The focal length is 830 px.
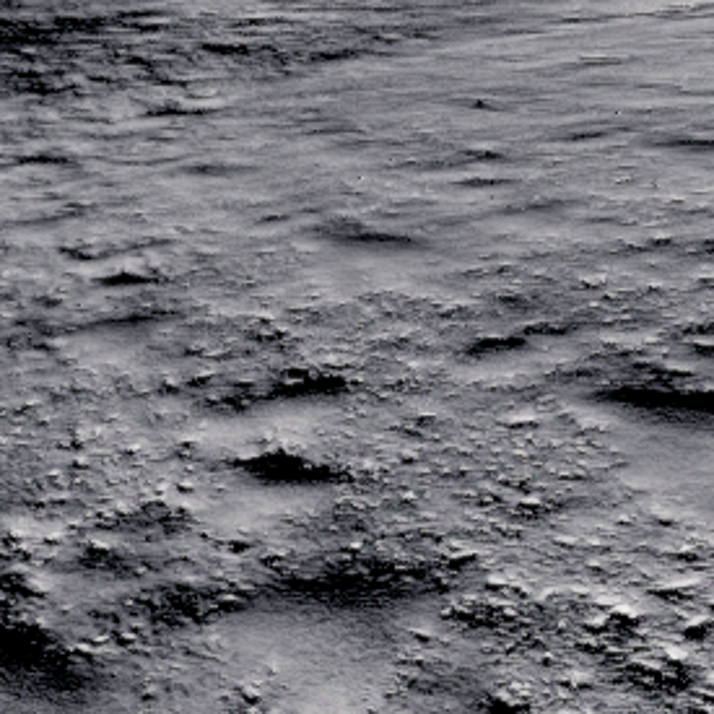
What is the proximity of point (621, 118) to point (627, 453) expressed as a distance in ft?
26.1

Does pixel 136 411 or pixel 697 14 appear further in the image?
pixel 697 14

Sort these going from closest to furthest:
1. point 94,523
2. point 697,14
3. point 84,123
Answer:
point 94,523 < point 84,123 < point 697,14

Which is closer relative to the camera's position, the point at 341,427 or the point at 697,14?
the point at 341,427

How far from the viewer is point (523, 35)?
19493 mm

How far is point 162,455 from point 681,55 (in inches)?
501

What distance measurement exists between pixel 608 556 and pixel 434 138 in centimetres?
882

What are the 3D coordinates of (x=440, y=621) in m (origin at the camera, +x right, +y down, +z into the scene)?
(0.37, 1.20, 3.67)

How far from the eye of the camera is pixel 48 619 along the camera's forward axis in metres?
3.80

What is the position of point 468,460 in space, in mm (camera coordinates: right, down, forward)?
(614, 624, 4862)

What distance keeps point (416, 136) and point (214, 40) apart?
12.6 meters

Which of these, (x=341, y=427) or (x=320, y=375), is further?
(x=320, y=375)

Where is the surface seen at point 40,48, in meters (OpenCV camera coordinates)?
(-9.19, -8.60, 24.83)

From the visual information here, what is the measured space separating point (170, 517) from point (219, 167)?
8.33 m

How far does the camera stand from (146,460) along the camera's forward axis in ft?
16.8

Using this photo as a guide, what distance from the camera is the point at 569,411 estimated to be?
5285mm

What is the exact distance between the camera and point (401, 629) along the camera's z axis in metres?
3.63

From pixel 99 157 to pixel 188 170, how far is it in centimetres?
241

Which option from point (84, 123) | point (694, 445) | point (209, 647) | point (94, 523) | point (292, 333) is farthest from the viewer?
point (84, 123)

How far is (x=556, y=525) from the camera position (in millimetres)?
4262

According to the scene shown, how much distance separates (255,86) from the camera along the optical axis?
1775cm

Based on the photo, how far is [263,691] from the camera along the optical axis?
3319mm

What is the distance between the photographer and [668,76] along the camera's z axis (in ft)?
45.1
